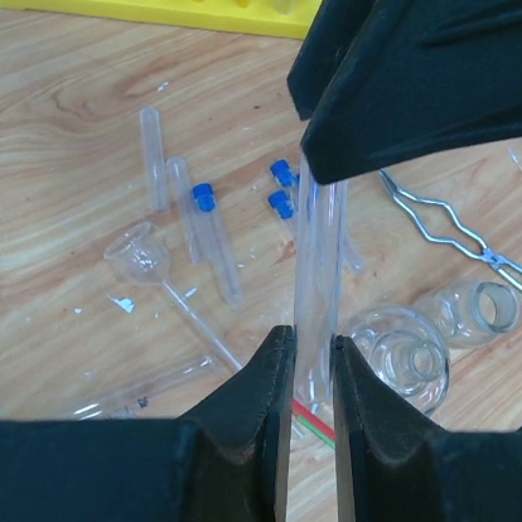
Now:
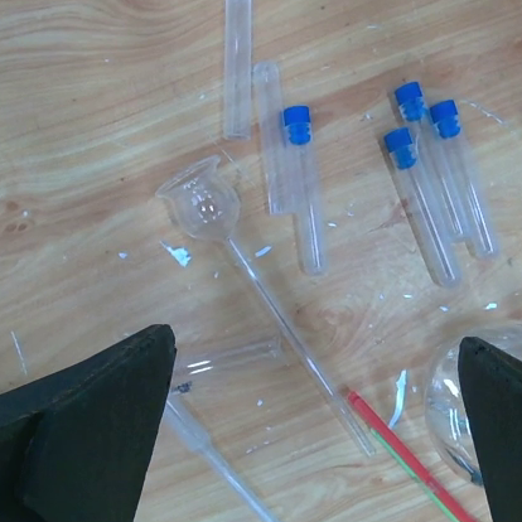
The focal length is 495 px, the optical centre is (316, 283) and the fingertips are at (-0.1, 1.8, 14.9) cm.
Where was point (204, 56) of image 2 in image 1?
[129, 158]
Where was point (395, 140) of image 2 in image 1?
[276, 199]
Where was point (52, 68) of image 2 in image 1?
[8, 178]
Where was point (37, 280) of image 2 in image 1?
[5, 341]
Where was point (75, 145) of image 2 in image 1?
[31, 232]
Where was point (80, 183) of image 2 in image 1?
[37, 260]
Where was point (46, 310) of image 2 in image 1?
[14, 365]
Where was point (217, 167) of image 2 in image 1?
[148, 232]
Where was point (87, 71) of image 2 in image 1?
[37, 177]
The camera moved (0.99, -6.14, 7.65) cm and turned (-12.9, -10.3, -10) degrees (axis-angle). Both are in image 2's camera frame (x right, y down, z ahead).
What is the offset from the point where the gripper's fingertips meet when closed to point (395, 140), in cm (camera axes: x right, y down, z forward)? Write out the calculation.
Same point in image 1: (276, 199)
Lens distortion: small
Corrected for the turn = (276, 199) rotated by (12.9, 10.3, 10) degrees = (392, 79)
Parallax in y = 79 - 140 = -61 px
Pixels from centre = 79 - 283 = -204 px
Depth = (focal length × move down - pixels from centre × move ahead) / parallax = (495 × (-6.14) - (-204) × 7.65) / (-61) = (-3039.3 - (-1560.6)) / (-61) = -1478.7 / (-61) = 24.2 cm
Right of the camera = (x - centre x) × depth / focal length = (395 - 316) × 24.2 / 495 = 3.9 cm
Down from the camera = (y - centre y) × depth / focal length = (140 - 283) × 24.2 / 495 = -7.0 cm
From the fingertips = (right, down, depth) - fingertips = (3.9, -7.0, 24.2) - (-0.1, 1.8, 14.9) = (4.0, -8.8, 9.3) cm
Is that point where the fingertips would close? no
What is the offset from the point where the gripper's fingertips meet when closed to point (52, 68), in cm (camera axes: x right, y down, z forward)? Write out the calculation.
Same point in image 1: (8, 178)
Lens distortion: small
Corrected for the turn = (8, 178) rotated by (12.9, 10.3, 10) degrees = (132, 23)
Parallax in x = 132 - 52 = 80 px
Pixels from centre = 132 - 316 = -184 px
Depth = (focal length × move right - pixels from centre × move ahead) / parallax = (495 × 0.99 - (-184) × 7.65) / 80 = (490.05 - (-1407.6)) / 80 = 1897.65 / 80 = 23.7 cm
Right of the camera ≈ -12.8 cm
Down from the camera ≈ -10.5 cm
From the fingertips = (right, down, depth) - fingertips = (-12.8, -10.5, 23.7) - (-0.1, 1.8, 14.9) = (-12.7, -12.3, 8.8) cm
Is that point where the fingertips would close? no
